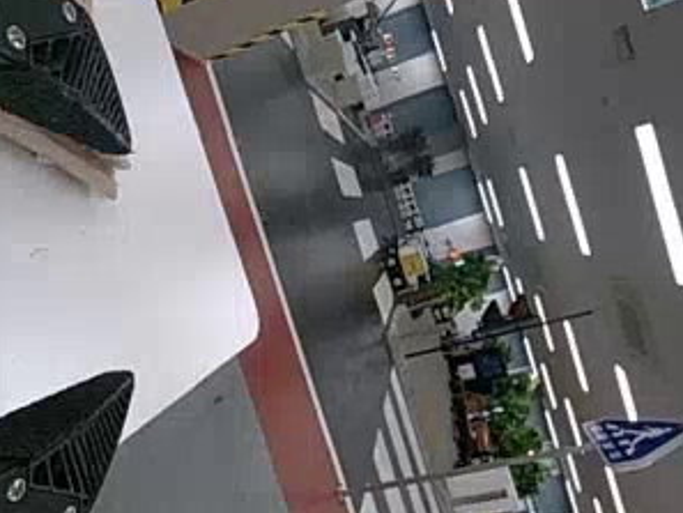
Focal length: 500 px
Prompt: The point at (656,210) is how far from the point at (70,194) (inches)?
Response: About 180.4 in

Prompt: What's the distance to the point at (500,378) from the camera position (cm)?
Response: About 1398.5 cm

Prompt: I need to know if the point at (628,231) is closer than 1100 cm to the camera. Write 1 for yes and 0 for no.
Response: 1

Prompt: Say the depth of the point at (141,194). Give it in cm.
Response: About 45.4 cm

